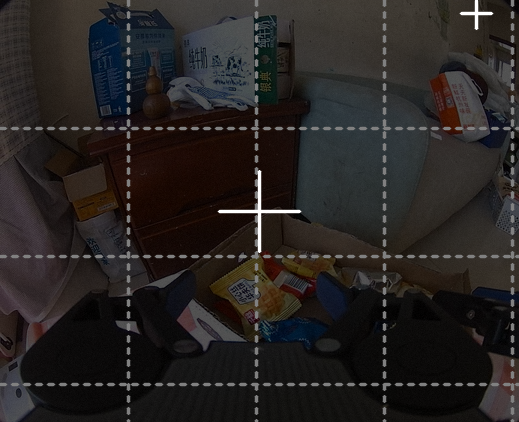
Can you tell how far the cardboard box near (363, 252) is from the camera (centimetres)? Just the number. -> 30.4
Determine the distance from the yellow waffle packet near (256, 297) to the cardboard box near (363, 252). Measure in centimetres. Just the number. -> 16.1
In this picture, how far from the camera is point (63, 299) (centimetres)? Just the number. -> 49.7
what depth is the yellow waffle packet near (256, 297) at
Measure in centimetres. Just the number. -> 24.5
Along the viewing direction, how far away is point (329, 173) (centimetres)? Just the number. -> 53.9
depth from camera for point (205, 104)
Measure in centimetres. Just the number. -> 43.2
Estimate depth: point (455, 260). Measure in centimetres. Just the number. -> 72.3
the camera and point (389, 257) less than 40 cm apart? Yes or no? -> Yes
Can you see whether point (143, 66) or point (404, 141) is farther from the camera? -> point (143, 66)
